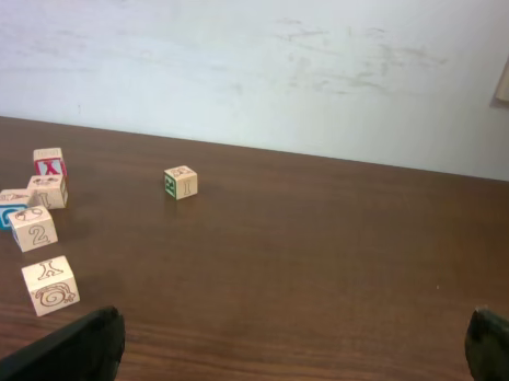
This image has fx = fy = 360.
Suppose the wrist-camera picture is spun 180 degrees. Of the pale block @ (32, 220) or the lettered cube @ (49, 279), which ends up closer to the image's bottom?
1. the pale block
2. the lettered cube
-> 1. the pale block
With the picture turned half a revolution, where would the gripper lie relative to the lettered cube @ (49, 279), left or right?
1. right
2. left
-> 2. left
If the gripper swept sideways toward the lettered cube @ (49, 279), which of its sides, right or left, would the gripper reach last, as seen from the camera?
1. left
2. right
-> 1. left
If the camera image were mistakenly flipped horizontally, would the pale block @ (32, 220) appear to the left or right of the gripper?
1. right
2. left
-> 1. right
